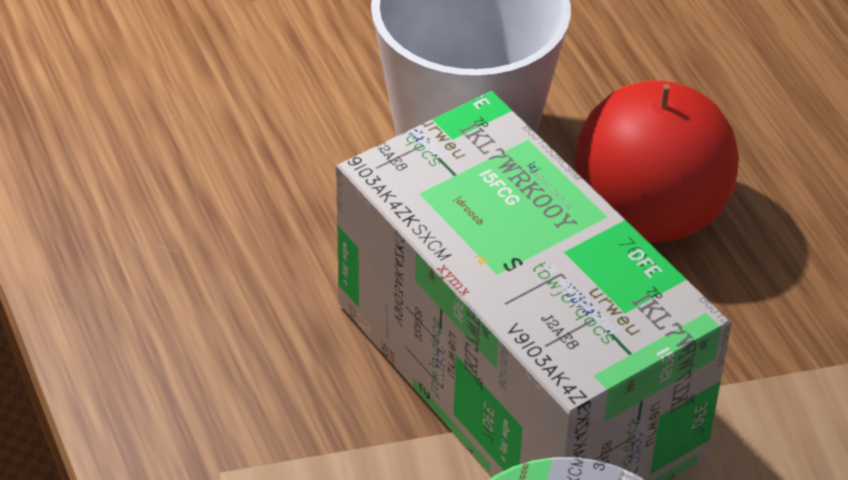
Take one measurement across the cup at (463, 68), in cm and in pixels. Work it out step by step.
Actual span ≈ 6.4 cm
Edges: (383, 68), (555, 68)
Apparent span = 555 - 383 = 172 px
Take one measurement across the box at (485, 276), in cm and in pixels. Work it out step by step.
Actual span ≈ 15.6 cm
Edges: (359, 154), (684, 470)
Apparent span = √((684 - 359)² + (470 - 154)²) = 453 px
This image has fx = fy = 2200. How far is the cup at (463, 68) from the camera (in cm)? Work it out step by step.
Depth = focal length × actual span / apparent span = 2200 × 6.4 / 172 = 81.9 cm
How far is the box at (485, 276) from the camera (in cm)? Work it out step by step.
Depth = focal length × actual span / apparent span = 2200 × 15.6 / 453 = 75.8 cm
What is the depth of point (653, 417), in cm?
72.2
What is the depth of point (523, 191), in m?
0.749
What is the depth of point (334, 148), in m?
0.868
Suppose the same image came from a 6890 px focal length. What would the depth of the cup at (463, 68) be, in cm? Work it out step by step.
Depth = focal length × actual span / apparent span = 6890 × 6.4 / 172 = 256.4 cm
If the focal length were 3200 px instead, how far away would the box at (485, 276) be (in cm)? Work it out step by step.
Depth = focal length × actual span / apparent span = 3200 × 15.6 / 453 = 110.2 cm
